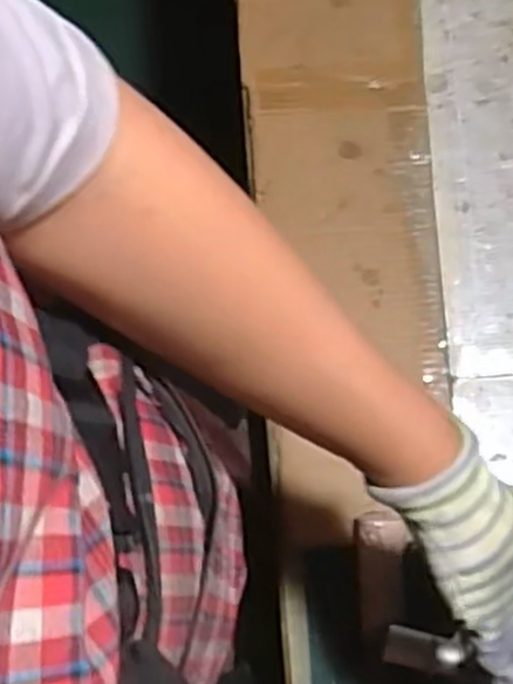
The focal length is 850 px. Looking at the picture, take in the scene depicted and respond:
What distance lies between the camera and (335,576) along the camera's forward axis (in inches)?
24.48

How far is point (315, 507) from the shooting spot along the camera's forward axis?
62.9 cm

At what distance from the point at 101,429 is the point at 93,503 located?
0.083m

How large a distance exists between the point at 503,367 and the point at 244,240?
376 millimetres

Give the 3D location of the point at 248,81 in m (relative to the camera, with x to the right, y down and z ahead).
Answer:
(-0.003, -0.221, 0.737)

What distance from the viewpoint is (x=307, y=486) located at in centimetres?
63.2

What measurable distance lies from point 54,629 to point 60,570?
0.055 feet

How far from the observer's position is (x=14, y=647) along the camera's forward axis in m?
0.244

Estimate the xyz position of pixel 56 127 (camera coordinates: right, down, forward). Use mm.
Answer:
(-66, -72, 300)

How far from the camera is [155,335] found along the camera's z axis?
37.3cm

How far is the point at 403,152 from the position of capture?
700 millimetres

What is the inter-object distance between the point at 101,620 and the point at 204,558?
0.124 m

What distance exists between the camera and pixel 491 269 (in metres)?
0.676

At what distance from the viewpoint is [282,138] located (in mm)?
703

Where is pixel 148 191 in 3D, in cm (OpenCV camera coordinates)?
(-3.9, -5.6, 32.7)

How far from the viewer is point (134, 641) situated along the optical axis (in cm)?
34.3
